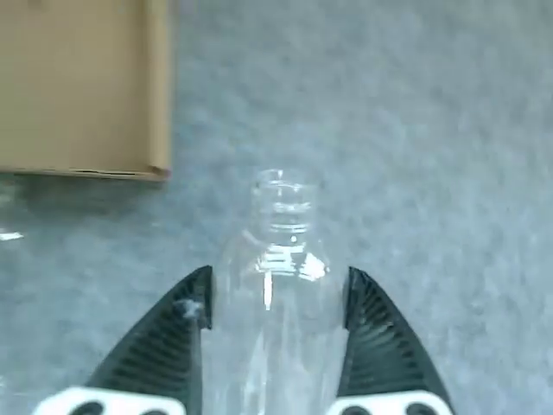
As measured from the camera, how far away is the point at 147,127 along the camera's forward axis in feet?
0.710

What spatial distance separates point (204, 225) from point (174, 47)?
0.103m

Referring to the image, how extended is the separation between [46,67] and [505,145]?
0.287m

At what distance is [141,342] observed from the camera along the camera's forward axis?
0.294ft

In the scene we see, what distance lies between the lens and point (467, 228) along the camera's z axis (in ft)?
0.849

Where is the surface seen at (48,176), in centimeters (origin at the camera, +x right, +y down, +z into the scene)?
(-12.5, -1.6, 20.6)

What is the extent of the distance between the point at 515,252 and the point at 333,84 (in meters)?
0.167

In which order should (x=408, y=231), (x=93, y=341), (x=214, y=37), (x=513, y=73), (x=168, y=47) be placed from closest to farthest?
(x=168, y=47) → (x=93, y=341) → (x=214, y=37) → (x=408, y=231) → (x=513, y=73)

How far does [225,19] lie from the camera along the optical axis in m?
0.230

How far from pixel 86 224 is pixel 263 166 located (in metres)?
0.101

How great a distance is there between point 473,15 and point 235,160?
194 millimetres

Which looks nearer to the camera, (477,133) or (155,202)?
(155,202)

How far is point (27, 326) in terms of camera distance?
20.0 centimetres

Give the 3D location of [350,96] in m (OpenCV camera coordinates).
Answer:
(0.040, -0.070, 0.245)

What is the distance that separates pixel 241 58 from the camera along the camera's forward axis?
0.231m

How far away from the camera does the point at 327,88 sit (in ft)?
0.795

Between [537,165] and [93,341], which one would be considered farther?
[537,165]

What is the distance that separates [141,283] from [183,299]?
118 mm

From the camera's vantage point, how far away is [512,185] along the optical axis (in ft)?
0.881

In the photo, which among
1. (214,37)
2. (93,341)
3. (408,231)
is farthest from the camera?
(408,231)

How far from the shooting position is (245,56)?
23.2 cm

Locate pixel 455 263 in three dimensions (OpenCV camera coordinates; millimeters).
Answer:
(110, 36, 255)

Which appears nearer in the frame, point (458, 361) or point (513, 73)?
point (458, 361)
